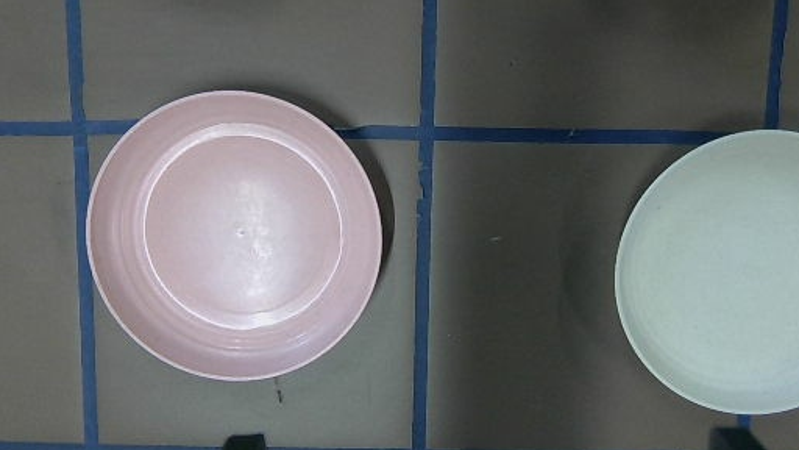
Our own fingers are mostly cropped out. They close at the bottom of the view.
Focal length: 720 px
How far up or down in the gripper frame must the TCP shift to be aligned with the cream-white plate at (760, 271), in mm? down by 42
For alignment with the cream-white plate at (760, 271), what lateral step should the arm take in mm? right by 223
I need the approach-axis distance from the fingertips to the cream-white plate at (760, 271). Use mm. 355
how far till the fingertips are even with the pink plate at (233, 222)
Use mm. 353
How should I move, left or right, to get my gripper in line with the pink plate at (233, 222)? left
